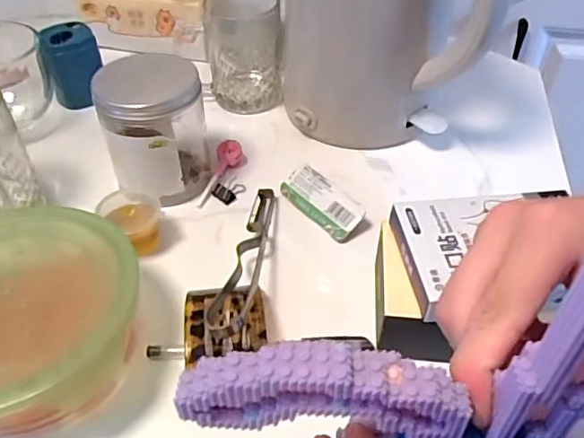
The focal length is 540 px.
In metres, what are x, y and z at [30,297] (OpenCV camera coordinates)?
(-0.153, 0.046, 0.316)

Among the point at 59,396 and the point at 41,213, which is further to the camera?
the point at 41,213

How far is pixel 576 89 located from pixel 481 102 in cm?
38.9

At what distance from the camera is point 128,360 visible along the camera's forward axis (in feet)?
1.150

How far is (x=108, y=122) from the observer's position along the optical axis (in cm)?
40.8

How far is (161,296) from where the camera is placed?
395 mm

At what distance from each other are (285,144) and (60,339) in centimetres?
28.9

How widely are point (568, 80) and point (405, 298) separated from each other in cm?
67.6

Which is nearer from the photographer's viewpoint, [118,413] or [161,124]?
[118,413]

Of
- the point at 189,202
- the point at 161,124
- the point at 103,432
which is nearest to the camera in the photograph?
the point at 103,432

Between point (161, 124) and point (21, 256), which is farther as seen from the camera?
point (161, 124)

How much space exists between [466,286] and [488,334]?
0.023 metres

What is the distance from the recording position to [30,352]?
0.942 feet

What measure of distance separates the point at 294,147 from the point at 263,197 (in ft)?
0.249

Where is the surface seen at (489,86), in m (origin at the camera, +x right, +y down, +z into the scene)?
(0.211, -0.142, 0.578)

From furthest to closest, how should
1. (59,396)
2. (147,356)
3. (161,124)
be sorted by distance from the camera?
(161,124) > (147,356) > (59,396)

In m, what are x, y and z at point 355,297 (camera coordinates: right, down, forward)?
(0.045, 0.055, 0.381)

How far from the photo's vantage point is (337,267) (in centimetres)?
40.6

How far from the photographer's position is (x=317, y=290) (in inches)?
15.38

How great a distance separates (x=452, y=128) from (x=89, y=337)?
384 mm

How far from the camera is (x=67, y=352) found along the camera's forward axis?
28.7 centimetres

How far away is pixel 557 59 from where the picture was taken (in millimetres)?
822

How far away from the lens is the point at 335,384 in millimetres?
184
